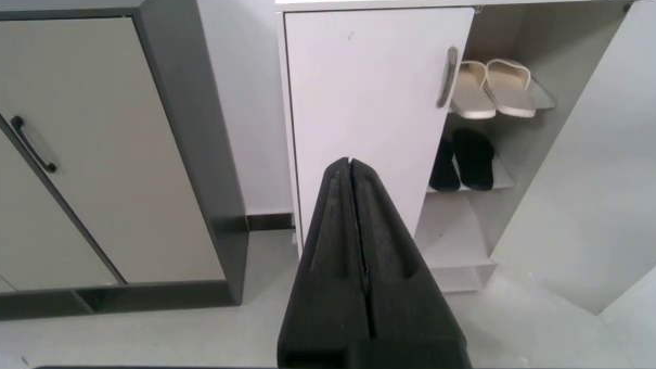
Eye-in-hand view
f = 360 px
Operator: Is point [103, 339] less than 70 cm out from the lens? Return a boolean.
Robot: False
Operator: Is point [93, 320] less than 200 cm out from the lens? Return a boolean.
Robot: True
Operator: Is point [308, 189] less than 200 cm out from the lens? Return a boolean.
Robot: True
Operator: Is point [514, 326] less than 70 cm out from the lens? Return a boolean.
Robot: False
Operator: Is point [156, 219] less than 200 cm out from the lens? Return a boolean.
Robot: True
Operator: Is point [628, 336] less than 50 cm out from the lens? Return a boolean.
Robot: False
